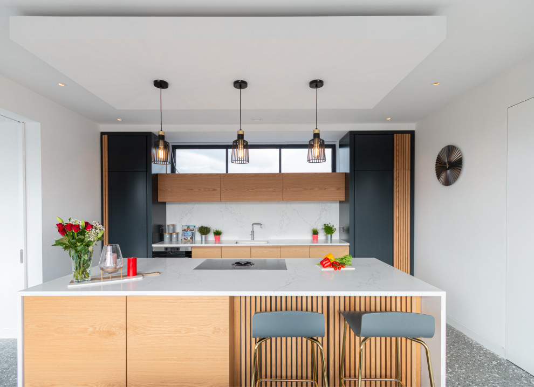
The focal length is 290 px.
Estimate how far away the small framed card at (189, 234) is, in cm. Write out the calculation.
Opposite edges: (188, 225), (188, 243)
Actual size ≈ 29.1 cm
Size in the image = 243 − 225 = 18 px
Depth = focal length × actual size / size in the image = 290 × 29.1 / 18 = 468.8 cm
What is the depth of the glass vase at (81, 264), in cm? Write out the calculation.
Opposite edges: (82, 248), (82, 281)
Actual size ≈ 23.0 cm
Size in the image = 281 − 248 = 33 px
Depth = focal length × actual size / size in the image = 290 × 23.0 / 33 = 202.1 cm
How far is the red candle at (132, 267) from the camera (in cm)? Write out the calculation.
Opposite edges: (132, 257), (132, 276)
Actual size ≈ 14.0 cm
Size in the image = 276 − 257 = 19 px
Depth = focal length × actual size / size in the image = 290 × 14.0 / 19 = 213.7 cm
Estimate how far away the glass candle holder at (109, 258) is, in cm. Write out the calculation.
Opposite edges: (111, 244), (111, 276)
Actual size ≈ 22.4 cm
Size in the image = 276 − 244 = 32 px
Depth = focal length × actual size / size in the image = 290 × 22.4 / 32 = 203.0 cm
